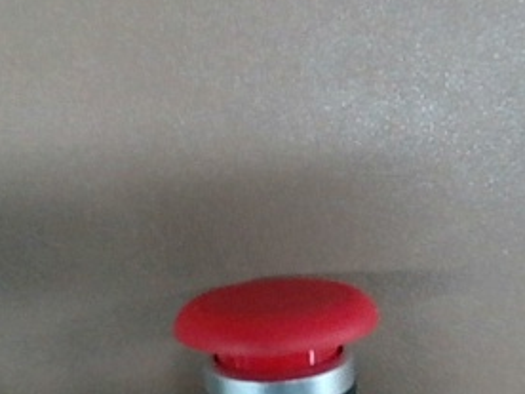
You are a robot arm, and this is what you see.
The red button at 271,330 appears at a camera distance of 13.3 centimeters.
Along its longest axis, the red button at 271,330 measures 3.7 centimeters.
